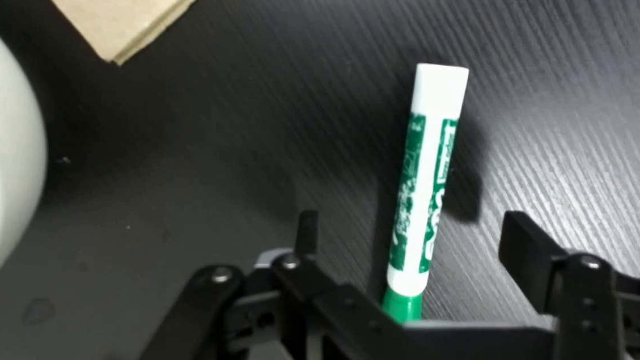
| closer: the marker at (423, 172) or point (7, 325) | marker at (423, 172) |
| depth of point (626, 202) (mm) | 171 |
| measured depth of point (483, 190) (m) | 0.171 |
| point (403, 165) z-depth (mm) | 159 |
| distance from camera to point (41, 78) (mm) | 161 |
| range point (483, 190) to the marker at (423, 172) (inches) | 1.4 |
